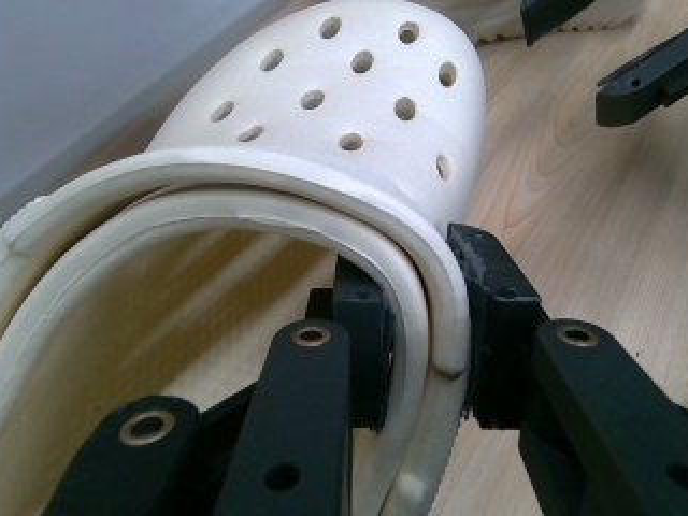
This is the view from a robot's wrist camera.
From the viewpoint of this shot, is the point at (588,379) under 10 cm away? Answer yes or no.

Yes.

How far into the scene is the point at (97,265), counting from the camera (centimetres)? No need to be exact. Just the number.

8

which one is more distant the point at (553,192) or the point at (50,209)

point at (553,192)

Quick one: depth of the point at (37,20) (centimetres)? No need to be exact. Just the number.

20

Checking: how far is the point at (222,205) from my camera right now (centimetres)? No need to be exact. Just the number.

8

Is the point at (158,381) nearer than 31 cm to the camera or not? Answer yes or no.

Yes.

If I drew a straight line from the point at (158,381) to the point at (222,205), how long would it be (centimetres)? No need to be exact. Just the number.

8

